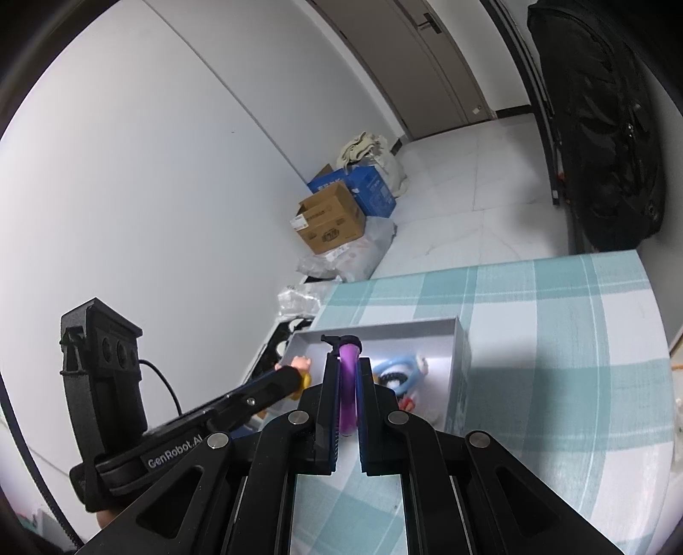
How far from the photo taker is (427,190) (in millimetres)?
1339

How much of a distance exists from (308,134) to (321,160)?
17.9 cm

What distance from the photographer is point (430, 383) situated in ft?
0.735

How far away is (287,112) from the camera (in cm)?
116.9

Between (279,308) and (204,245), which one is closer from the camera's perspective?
(204,245)

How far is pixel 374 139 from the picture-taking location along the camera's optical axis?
1.239m

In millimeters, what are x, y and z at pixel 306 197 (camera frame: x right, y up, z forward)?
(-216, 509, 1265)

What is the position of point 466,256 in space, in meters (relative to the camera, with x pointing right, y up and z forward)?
(0.426, 0.145, 0.880)

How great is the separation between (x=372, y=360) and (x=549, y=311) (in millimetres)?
190

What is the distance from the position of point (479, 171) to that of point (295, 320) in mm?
1230

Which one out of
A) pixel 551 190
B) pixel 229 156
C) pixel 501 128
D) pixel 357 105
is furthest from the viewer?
pixel 357 105

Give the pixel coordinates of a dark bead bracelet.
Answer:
(391, 376)

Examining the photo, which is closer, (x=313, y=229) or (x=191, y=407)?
(x=191, y=407)

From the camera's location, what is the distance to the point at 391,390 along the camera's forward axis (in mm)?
94

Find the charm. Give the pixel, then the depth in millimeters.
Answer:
(299,367), 176 millimeters

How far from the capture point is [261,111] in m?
1.039

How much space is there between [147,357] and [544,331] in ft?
3.356

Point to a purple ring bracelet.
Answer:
[348, 384]

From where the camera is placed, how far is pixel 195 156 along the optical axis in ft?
2.667

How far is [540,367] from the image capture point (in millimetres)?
172
